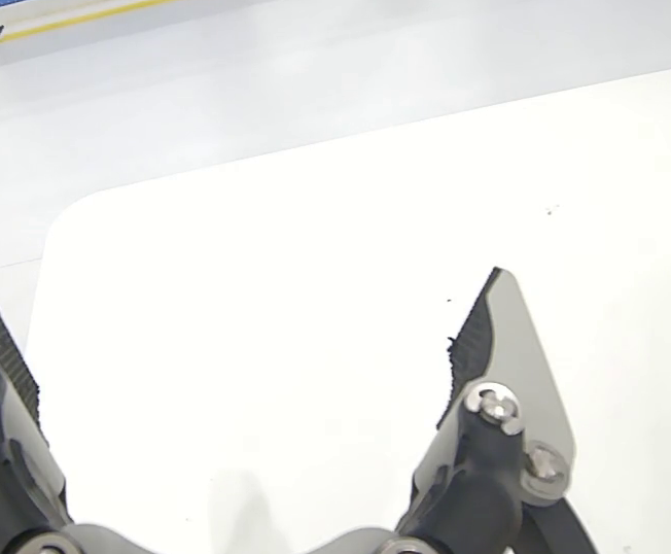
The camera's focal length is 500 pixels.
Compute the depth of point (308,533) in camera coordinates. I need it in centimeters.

About 24.8 centimeters

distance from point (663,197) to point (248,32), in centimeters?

About 199.8 centimeters

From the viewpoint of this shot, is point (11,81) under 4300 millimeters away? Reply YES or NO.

YES

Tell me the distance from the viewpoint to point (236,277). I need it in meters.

About 0.346 meters

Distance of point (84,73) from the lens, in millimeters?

About 1873 millimeters

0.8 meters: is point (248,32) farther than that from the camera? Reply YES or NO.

YES

